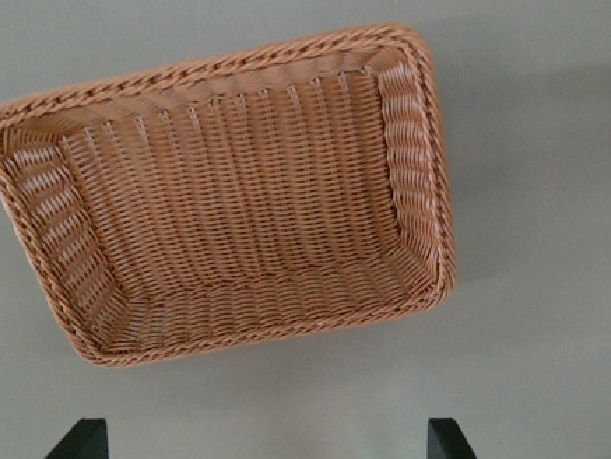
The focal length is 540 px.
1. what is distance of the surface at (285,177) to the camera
47.9 centimeters.
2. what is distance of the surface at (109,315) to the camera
50.2 centimeters.
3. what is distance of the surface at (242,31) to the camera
43.2 centimeters.
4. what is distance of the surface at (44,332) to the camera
53.3 centimeters.
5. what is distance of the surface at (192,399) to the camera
57.4 centimeters.
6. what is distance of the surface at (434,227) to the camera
45.2 centimeters.
